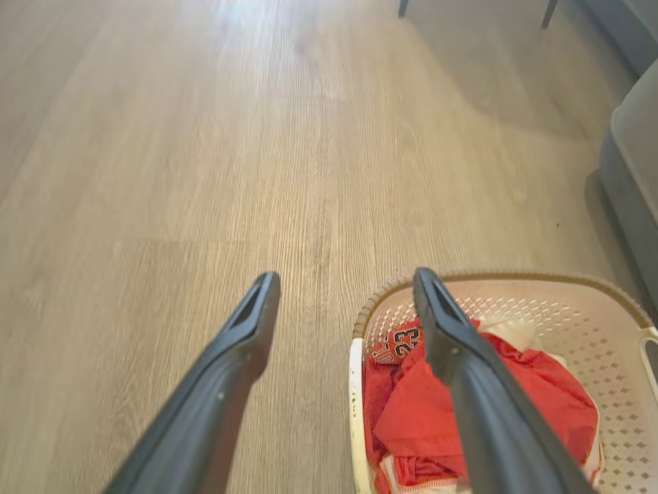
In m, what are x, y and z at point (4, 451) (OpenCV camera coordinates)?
(-0.351, 0.222, 0.371)

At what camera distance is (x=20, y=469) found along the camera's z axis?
0.36 meters

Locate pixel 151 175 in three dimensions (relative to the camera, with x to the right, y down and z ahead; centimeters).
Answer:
(-28.4, -11.6, 55.4)

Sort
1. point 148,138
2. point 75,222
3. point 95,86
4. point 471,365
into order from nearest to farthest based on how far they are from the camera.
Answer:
point 471,365
point 75,222
point 148,138
point 95,86

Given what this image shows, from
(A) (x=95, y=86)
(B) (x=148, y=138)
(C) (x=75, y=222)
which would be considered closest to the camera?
(C) (x=75, y=222)

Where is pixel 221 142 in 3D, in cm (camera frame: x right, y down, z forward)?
(-18.6, -18.3, 59.0)

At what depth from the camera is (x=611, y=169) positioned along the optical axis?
0.48 meters

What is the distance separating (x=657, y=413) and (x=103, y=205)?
0.73 metres

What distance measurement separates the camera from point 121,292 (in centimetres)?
46.0

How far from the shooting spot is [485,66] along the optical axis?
0.72m

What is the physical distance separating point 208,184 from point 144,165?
0.12 m

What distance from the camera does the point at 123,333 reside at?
1.421 feet

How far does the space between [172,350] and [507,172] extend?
0.59 metres

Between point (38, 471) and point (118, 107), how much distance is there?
0.56m

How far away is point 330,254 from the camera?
493mm

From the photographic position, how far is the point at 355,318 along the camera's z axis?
1.465ft

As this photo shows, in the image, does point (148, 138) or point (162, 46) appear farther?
point (162, 46)

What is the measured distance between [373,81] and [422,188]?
0.28 m

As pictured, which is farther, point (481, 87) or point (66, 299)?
point (481, 87)

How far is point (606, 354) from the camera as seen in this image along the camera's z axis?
1.078 ft

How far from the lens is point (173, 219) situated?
1.691 feet

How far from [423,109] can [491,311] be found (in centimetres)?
44.5
